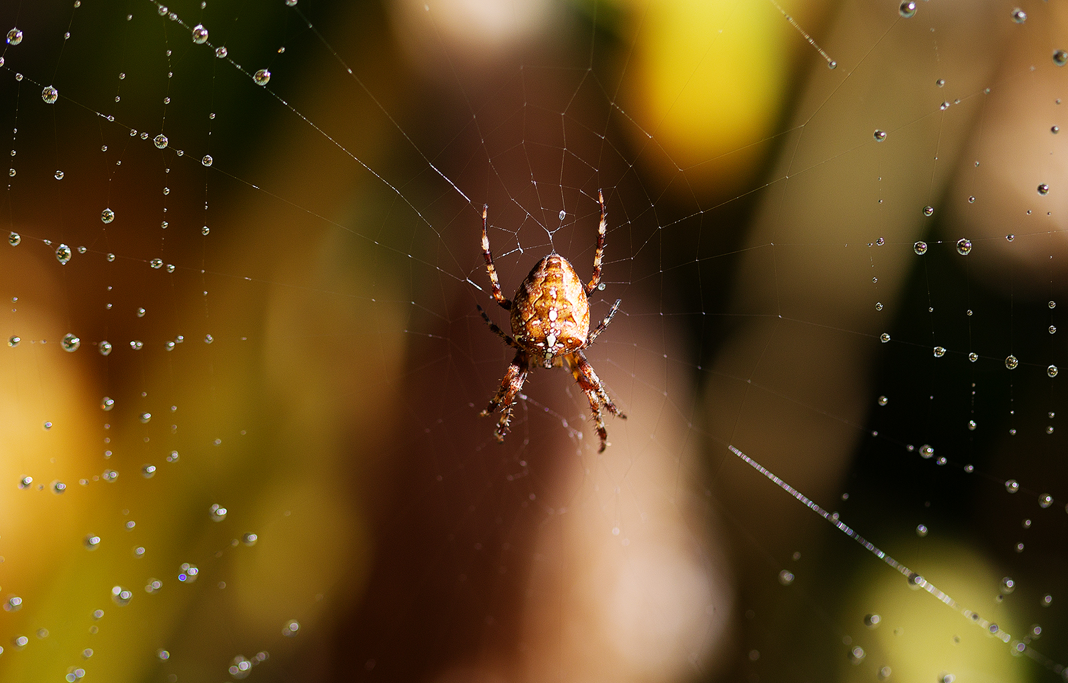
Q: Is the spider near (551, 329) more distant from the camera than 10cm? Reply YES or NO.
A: NO
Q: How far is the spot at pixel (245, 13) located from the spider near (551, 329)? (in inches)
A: ~1.5in
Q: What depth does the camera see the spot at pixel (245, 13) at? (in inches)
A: ~2.3in
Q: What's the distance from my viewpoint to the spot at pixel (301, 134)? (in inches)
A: ~2.4in
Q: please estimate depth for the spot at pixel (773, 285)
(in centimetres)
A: ~6.7cm
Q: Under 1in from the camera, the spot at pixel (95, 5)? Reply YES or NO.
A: NO
